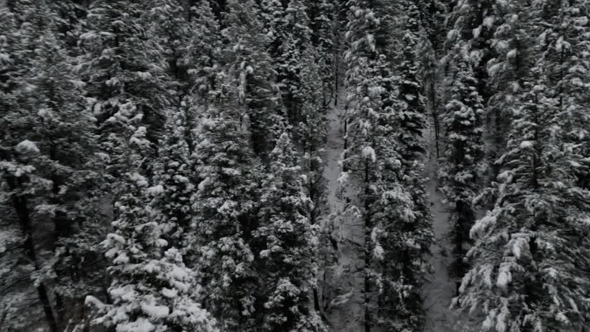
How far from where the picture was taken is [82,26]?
27.3 m

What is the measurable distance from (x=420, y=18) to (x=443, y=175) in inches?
829

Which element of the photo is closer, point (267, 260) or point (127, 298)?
point (127, 298)

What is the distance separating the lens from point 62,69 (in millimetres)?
18055

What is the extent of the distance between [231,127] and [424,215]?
11.4m

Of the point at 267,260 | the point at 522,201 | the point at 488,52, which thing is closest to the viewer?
the point at 522,201

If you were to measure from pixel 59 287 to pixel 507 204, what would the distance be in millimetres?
18341

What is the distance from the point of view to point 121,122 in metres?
19.9

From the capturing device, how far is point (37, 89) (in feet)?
55.1

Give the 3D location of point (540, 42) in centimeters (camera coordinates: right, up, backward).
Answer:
(1307, 656, -2111)

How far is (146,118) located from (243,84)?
6.09m

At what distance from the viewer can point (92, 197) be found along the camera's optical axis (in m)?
18.3

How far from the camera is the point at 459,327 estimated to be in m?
22.0

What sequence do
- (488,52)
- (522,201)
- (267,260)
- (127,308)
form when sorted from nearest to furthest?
(127,308)
(522,201)
(267,260)
(488,52)

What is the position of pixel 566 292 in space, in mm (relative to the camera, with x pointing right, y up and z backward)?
(9471, -4422, -13730)

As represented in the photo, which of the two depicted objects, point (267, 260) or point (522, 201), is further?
point (267, 260)

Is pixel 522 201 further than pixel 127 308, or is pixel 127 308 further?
pixel 522 201

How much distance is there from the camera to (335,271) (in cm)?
2095

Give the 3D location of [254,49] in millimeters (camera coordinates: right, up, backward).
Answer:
(-2666, 7549, -25362)

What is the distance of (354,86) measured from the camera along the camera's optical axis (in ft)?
63.5

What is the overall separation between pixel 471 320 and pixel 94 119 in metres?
20.9

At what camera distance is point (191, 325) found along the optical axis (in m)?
12.2

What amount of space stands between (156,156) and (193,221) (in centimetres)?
700
